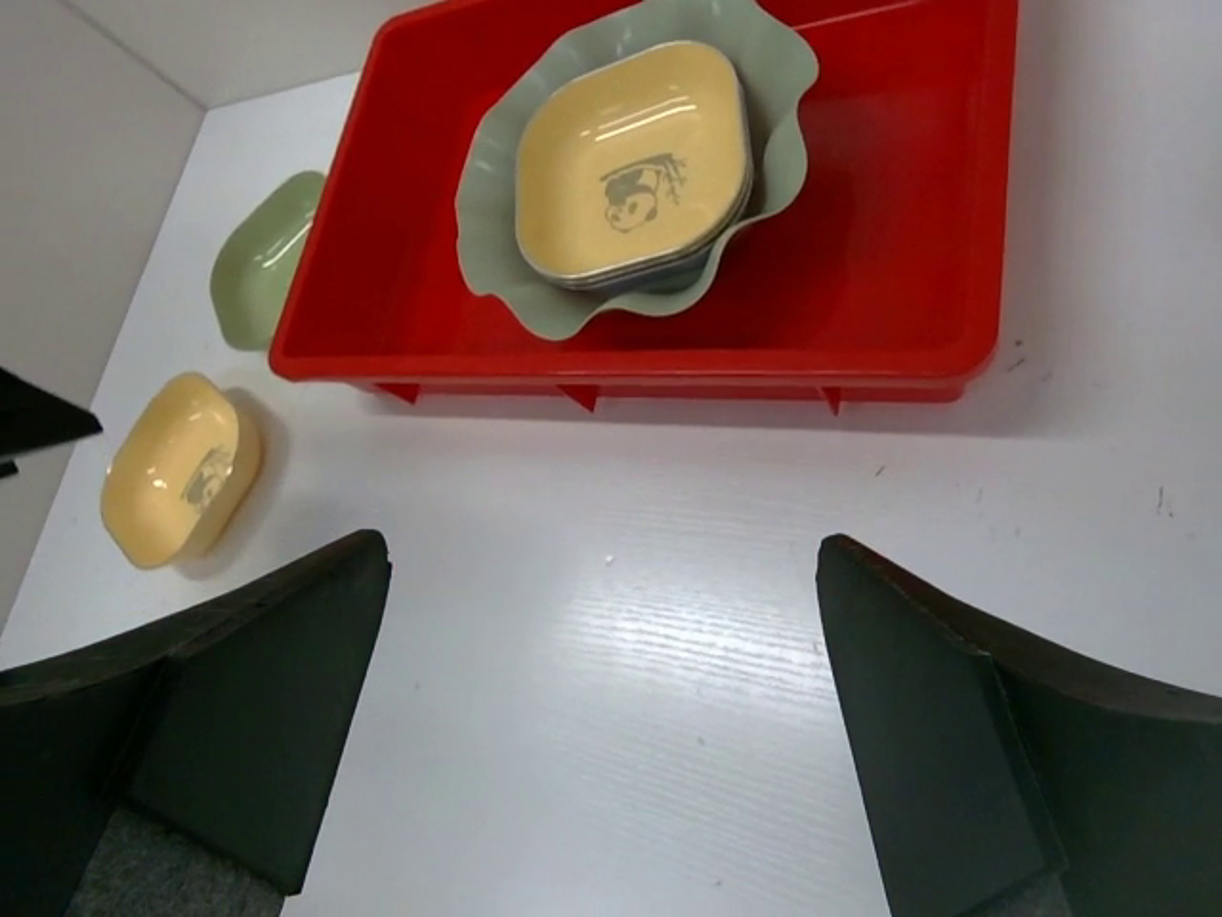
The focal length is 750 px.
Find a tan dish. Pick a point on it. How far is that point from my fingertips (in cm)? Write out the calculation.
Where the fingertips would meet: pixel (598, 549), depth ≈ 14.9 cm
Tan dish: pixel (184, 467), depth ≈ 61.8 cm
Ahead = object depth - fingertip depth = 61.8 - 14.9 = 46.9 cm
Right of the fingertips ≈ -36.3 cm
Down from the fingertips ≈ -0.8 cm
Total distance = √(ahead² + right² + down²) = √(46.9² + (-36.3)² + (-0.8)²) = 59.3 cm
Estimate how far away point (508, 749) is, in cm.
41.1
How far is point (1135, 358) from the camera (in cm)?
33.6
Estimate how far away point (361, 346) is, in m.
0.541
